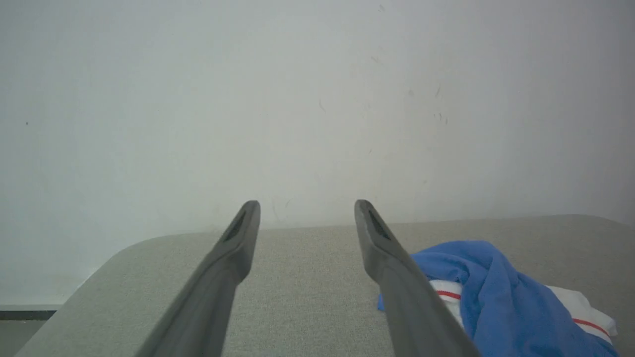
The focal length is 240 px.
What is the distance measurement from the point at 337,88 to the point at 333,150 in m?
0.141

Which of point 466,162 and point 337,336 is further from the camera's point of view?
point 466,162

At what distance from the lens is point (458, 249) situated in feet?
0.914

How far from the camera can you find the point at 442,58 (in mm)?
533

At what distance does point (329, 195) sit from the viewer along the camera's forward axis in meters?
0.630

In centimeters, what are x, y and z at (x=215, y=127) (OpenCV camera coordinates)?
(-22.2, -10.0, 54.9)

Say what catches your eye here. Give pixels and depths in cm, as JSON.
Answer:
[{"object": "garment", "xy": [488, 298], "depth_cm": 21.8}]

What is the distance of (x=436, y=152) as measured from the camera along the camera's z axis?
61.0 centimetres

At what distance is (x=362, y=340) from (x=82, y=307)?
36.4 centimetres

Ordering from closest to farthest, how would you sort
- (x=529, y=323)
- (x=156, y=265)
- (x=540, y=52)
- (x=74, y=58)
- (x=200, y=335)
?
(x=200, y=335) → (x=529, y=323) → (x=156, y=265) → (x=74, y=58) → (x=540, y=52)

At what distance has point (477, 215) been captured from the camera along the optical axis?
687 millimetres

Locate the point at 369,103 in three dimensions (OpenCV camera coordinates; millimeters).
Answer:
(124, -155, 556)

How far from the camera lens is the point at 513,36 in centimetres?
52.5

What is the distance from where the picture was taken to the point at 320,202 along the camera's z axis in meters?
0.635

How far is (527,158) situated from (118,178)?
1027mm

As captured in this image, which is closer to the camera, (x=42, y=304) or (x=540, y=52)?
(x=540, y=52)

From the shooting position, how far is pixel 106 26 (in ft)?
1.507

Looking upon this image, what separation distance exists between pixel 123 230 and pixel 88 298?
1.117 feet
